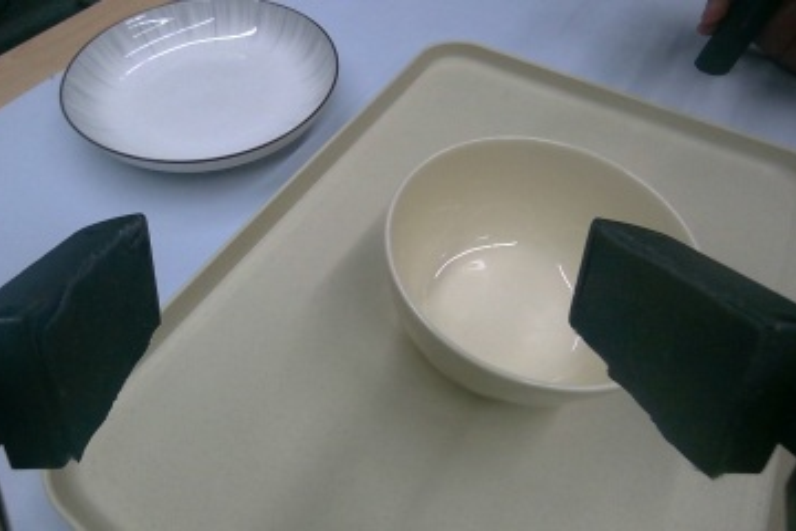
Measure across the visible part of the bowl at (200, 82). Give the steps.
Real size ≈ 17.6 cm
Edge pixels: (63, 86), (332, 86)
Size in the image = 332 - 63 = 269 px
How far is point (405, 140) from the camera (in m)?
0.313
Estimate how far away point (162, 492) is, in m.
0.198
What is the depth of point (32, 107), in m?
0.347
